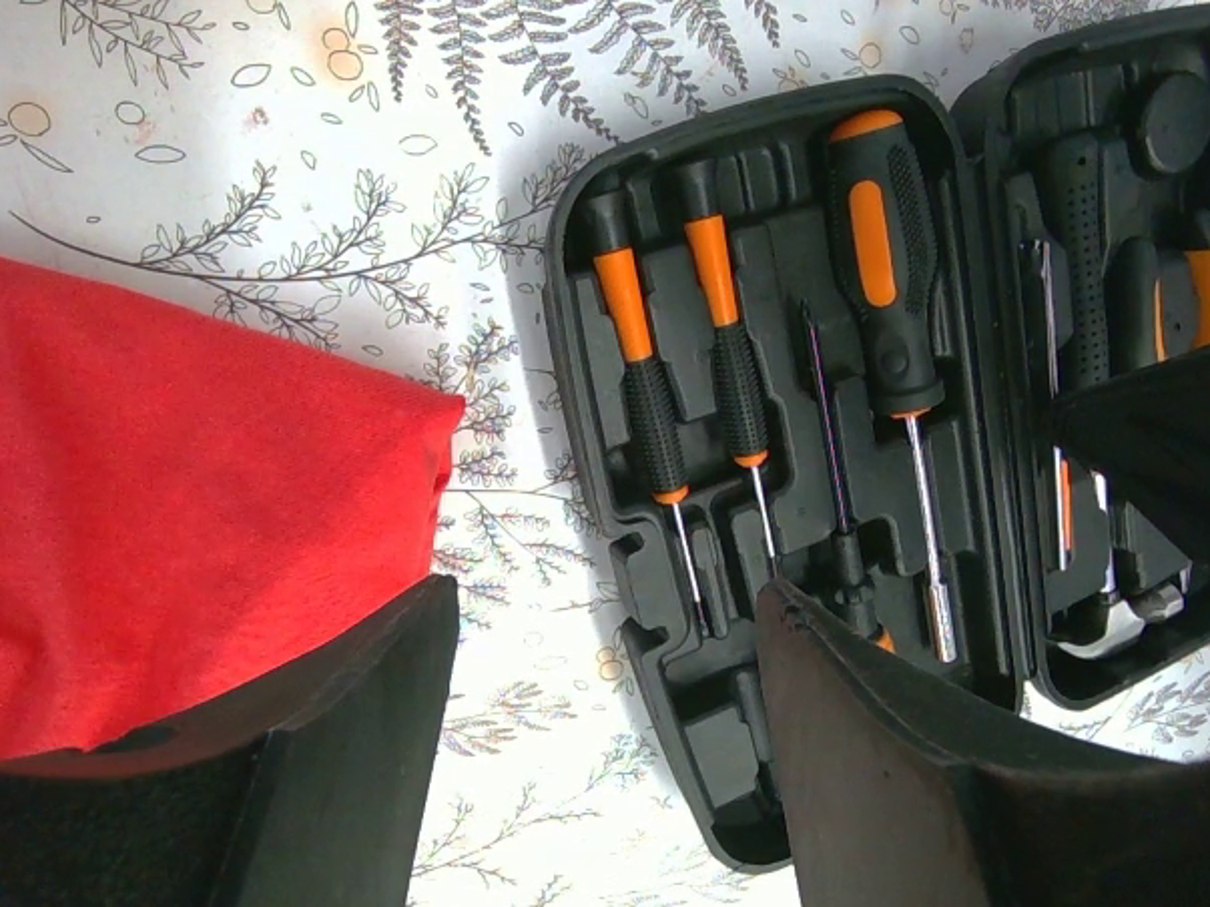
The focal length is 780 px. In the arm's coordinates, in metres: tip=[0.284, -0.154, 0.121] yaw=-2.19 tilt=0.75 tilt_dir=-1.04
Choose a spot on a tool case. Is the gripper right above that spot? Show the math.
Tool case: pixel (1110, 91)
Spot straight below the gripper: (487, 484)
Gap right in the picture ≈ 0.241 m
Gap up in the picture ≈ 0.139 m
Picture right, in the arm's axes = (cos(yaw), sin(yaw)) = (cos(-2.19), sin(-2.19)) = (-0.580, -0.814)
Picture up, in the arm's axes = (-sin(yaw), cos(yaw)) = (0.814, -0.580)
Move = gap right × picture right + gap up × picture up = 0.241 × (-0.580, -0.814) + 0.139 × (0.814, -0.580) = (-0.027, -0.277) m
Goal = tip + move = (0.284, -0.154) + (-0.027, -0.277) = (0.257, -0.431) m
Length of the move = √((-0.027)² + (-0.277)²) = 0.278 m
Lined up (within 0.02 m)? 0.278 ≥ 0.02, so no
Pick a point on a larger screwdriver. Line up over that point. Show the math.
Larger screwdriver: pixel (883, 231)
Spot straight below the gripper: (487, 484)
Gap right in the picture ≈ 0.120 m
Gap up in the picture ≈ 0.080 m
Picture right, in the arm's axes = (cos(yaw), sin(yaw)) = (cos(-2.19), sin(-2.19)) = (-0.580, -0.814)
Picture up, in the arm's axes = (-sin(yaw), cos(yaw)) = (0.814, -0.580)
Move = gap right × picture right + gap up × picture up = 0.120 × (-0.580, -0.814) + 0.080 × (0.814, -0.580) = (-0.004, -0.144) m
Goal = tip + move = (0.284, -0.154) + (-0.004, -0.144) = (0.280, -0.298) m
Length of the move = √((-0.004)² + (-0.144)²) = 0.144 m
Lined up already (within 0.02 m)? 0.144 ≥ 0.02, so no
